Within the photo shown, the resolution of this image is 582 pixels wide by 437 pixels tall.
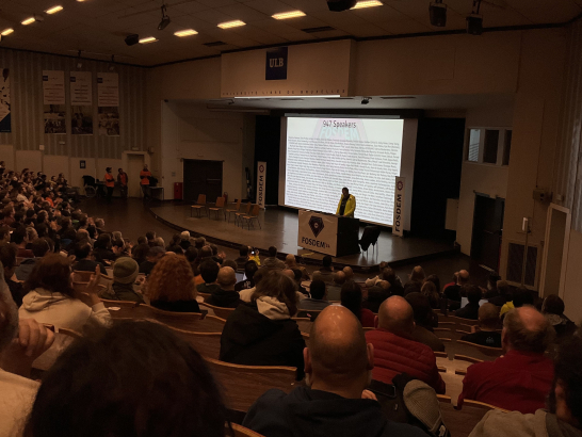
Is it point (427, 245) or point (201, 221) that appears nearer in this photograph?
point (427, 245)

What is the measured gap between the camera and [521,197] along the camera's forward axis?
9.34 m

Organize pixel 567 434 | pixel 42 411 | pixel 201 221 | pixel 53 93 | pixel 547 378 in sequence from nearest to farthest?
pixel 42 411
pixel 567 434
pixel 547 378
pixel 201 221
pixel 53 93

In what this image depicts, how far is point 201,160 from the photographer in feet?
63.2

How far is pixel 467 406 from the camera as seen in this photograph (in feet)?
7.08

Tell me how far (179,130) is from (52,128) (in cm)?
468

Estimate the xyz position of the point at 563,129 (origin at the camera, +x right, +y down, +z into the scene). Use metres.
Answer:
(4.79, -1.56, 8.58)

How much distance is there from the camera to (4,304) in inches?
48.5

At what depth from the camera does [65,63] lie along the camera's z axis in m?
18.6

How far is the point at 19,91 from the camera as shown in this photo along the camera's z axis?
18154mm

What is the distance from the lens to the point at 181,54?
16.1 meters

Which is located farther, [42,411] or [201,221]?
[201,221]

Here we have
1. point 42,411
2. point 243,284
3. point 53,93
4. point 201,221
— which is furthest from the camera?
point 53,93

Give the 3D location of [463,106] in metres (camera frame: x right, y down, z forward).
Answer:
(4.23, -2.76, 12.07)

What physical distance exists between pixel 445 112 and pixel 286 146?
5.54m

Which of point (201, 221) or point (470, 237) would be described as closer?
point (470, 237)

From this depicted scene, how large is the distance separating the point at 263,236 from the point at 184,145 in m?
7.73

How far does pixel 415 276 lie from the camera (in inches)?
272

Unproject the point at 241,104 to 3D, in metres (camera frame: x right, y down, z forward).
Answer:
(-1.69, -3.89, 17.04)

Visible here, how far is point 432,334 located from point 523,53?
24.1ft

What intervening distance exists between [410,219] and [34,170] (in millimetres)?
13969

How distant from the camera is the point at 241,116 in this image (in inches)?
739

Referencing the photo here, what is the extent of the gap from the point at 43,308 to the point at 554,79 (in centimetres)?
906
